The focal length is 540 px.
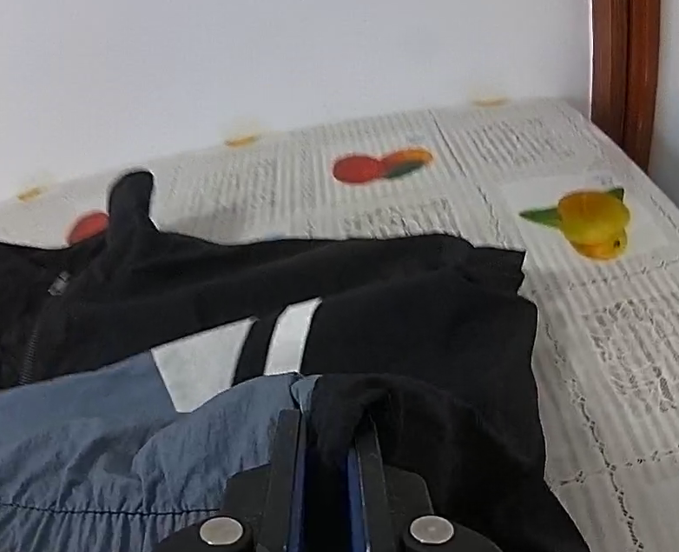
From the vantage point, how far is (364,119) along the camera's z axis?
52.8 centimetres

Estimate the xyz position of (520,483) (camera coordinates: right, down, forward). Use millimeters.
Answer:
(63, 71, 168)

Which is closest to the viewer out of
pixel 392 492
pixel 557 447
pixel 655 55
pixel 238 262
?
pixel 392 492

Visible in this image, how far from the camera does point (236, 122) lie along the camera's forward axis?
1.741 feet

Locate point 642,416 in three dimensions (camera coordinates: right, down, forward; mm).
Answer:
(152, 69, 231)

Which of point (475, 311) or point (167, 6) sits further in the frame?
point (167, 6)

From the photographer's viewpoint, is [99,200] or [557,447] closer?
[557,447]

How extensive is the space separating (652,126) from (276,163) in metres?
0.39

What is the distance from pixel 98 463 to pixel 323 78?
42.1 centimetres

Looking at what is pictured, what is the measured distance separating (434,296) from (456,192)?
0.559 ft

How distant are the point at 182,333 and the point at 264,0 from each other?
0.34m

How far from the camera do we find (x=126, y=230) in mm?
348

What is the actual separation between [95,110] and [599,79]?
21.33 inches

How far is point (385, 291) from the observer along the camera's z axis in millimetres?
259

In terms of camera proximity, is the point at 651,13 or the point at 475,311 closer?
the point at 475,311

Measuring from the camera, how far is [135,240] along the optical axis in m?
0.34

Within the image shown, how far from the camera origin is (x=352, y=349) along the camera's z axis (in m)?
0.25

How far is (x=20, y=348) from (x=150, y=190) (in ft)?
0.49

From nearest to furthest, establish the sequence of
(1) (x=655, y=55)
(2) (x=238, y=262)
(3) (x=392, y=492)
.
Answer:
(3) (x=392, y=492)
(2) (x=238, y=262)
(1) (x=655, y=55)

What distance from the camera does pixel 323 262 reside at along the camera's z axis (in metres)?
0.31

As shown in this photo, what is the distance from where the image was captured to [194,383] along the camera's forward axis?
257 mm

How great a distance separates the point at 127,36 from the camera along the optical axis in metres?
0.47

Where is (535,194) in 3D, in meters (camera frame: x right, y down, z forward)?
(0.148, -0.062, 0.383)
